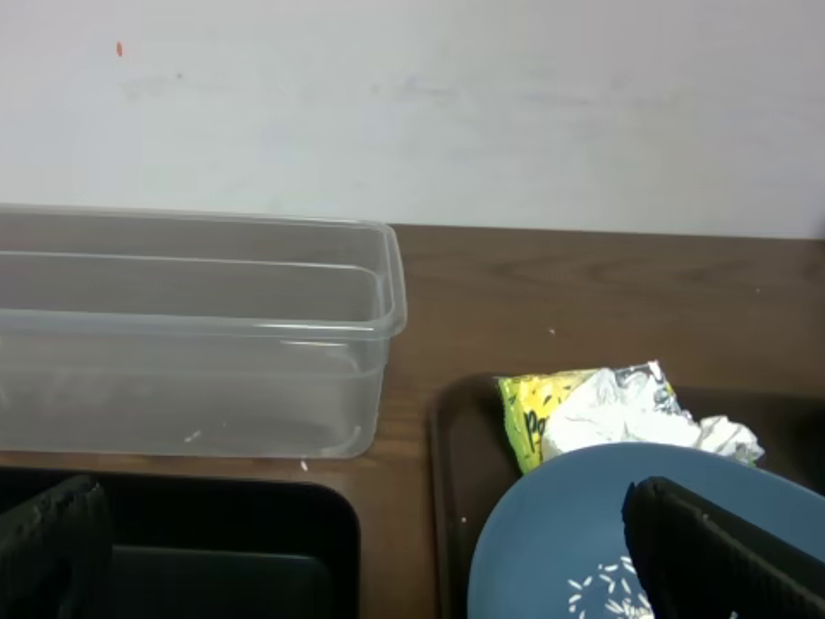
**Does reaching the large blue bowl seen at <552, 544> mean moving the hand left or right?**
Right.

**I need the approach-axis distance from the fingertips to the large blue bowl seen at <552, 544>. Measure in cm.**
About 11.3 centimetres, forward only.

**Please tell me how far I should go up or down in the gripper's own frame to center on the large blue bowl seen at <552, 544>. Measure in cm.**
It's 13.8 centimetres down in the gripper's frame.

